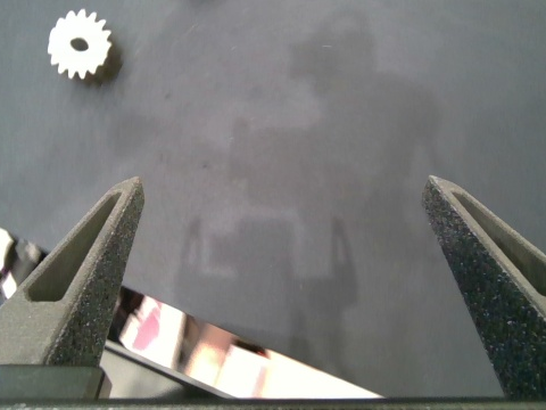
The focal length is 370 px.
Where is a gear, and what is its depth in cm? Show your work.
Pixel: (79, 46)
Endpoints: (50, 33), (108, 55)
Size in pixels = √((108 - 50)² + (55 - 33)²) = 62 px
True size ≈ 4.4 cm
Depth = focal length × true size / size in pixels = 370 × 4.4 / 62 = 26.3 cm
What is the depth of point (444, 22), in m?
0.268
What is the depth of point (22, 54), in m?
0.275
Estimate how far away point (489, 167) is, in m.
0.265
